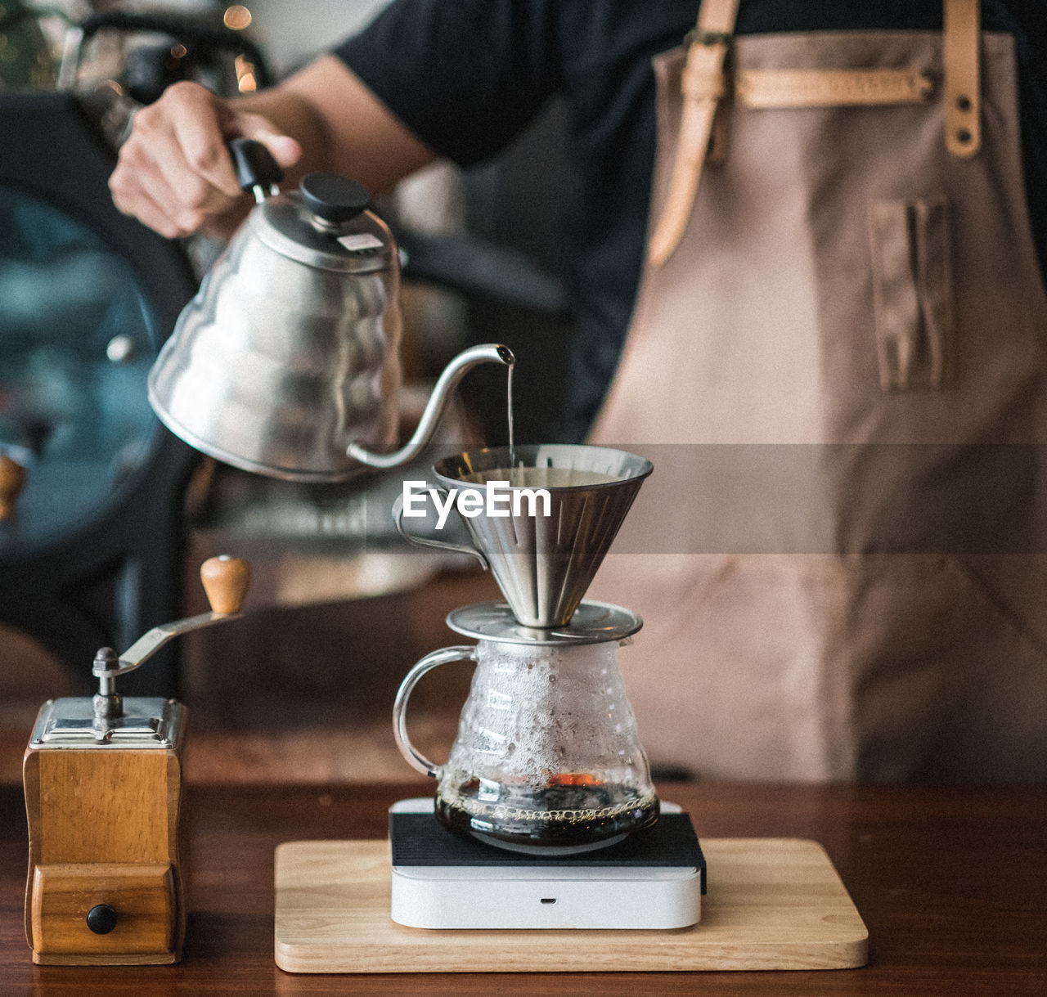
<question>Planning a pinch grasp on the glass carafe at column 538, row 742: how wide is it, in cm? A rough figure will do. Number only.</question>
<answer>14</answer>
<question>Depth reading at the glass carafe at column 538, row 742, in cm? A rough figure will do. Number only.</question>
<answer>99</answer>
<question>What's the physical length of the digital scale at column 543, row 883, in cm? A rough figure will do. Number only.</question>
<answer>16</answer>
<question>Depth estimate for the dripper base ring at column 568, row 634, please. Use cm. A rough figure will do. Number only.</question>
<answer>98</answer>
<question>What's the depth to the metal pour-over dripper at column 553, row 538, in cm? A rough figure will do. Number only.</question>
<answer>95</answer>
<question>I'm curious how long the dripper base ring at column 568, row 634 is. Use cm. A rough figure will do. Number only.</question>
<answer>10</answer>
